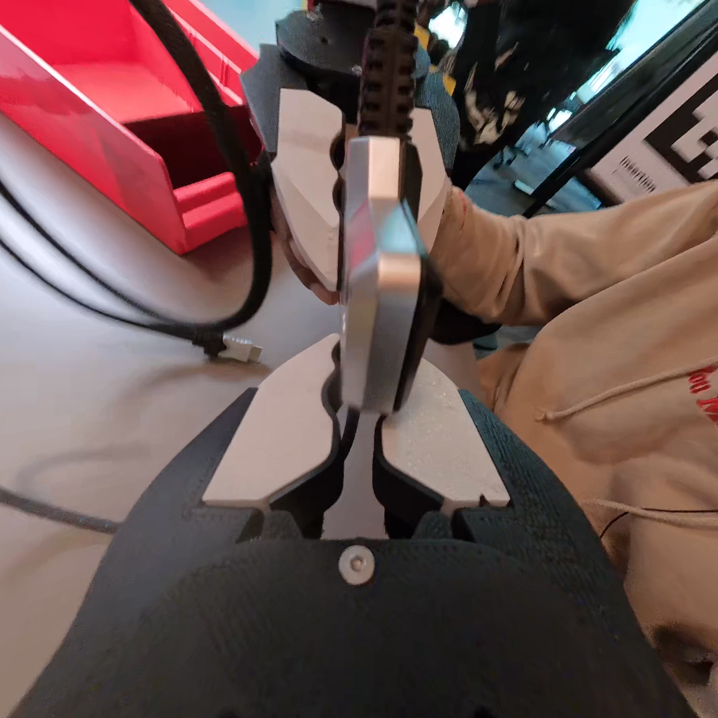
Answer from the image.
### Work out how far the grey table @ column 97, row 388 is from the camera's viewpoint. Report lengths in centimeters. Just the number.
22.1

### From this vantage point, how far off is the red bin @ column 116, row 128? Report lengths in centimeters. Just the number.
20.5

### What distance is the spot at pixel column 157, row 493 from the camera at? Report lengths in centimeters. Just the number.
6.4

### What's the depth to the silver plug @ column 239, row 347? Report lengths in centimeters. Just the number.
26.7

